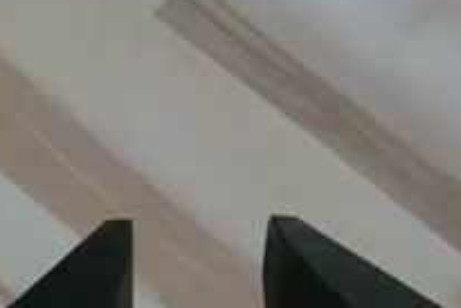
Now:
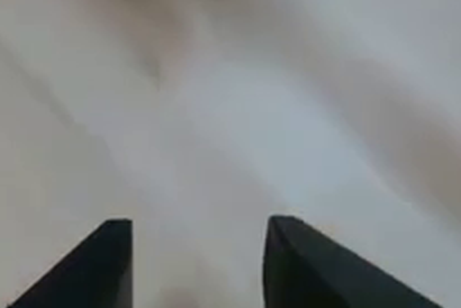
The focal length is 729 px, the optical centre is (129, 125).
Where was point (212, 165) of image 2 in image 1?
out of view
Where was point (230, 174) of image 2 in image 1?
out of view
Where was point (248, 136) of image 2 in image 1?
out of view
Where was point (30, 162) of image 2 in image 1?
out of view
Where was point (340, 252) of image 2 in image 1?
on the gripper
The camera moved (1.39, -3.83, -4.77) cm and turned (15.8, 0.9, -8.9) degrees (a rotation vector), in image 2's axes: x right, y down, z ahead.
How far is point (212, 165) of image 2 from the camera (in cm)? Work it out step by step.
Match in image 1: out of view, so can't triangulate
Estimated depth ≈ 33.9 cm
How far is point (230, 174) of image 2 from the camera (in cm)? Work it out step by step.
Match in image 1: out of view, so can't triangulate
Estimated depth ≈ 33.7 cm
